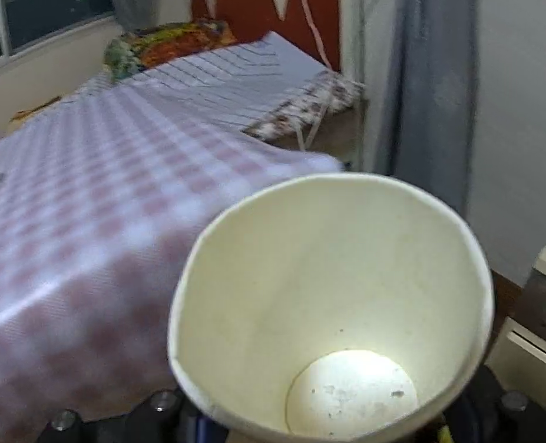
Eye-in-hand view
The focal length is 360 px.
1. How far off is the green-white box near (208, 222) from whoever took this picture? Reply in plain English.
The camera can't see the green-white box from here.
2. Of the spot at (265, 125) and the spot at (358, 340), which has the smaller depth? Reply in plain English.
The spot at (358, 340).
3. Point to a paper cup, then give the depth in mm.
(330, 315), 120mm
